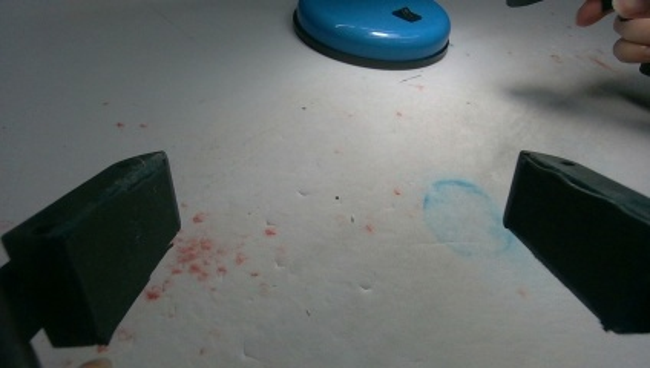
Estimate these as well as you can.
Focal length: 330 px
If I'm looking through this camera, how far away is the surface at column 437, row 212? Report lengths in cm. 17.0 centimeters
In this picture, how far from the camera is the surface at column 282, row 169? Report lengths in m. 0.178 meters
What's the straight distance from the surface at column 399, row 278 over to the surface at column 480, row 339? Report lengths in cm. 3.8 centimeters
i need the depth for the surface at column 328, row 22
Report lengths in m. 0.260 meters
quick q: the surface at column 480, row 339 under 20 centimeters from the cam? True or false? true
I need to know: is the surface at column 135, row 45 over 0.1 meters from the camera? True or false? true
